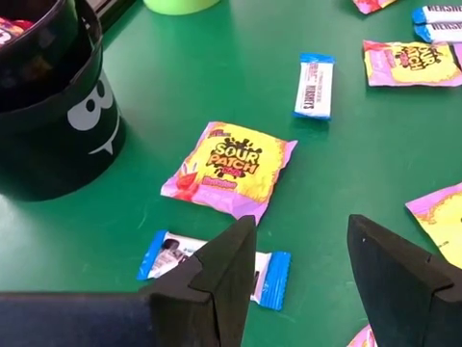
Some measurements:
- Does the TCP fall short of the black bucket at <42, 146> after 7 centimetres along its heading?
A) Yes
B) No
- A)
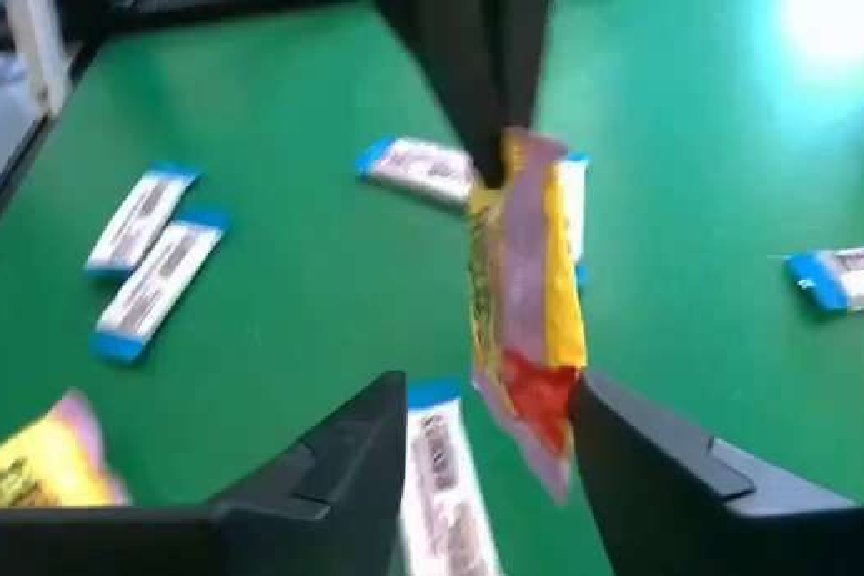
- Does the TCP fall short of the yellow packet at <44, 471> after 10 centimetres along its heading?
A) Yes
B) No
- B)
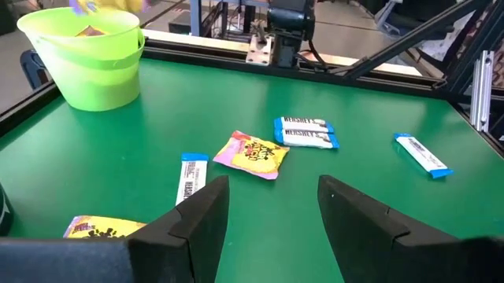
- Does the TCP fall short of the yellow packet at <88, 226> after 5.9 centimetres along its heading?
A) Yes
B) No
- A)
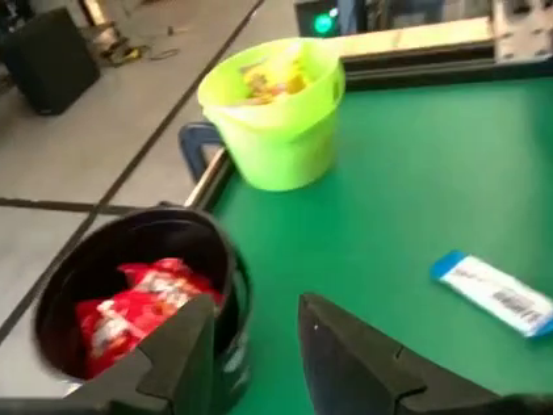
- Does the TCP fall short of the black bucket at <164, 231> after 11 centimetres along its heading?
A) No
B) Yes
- B)
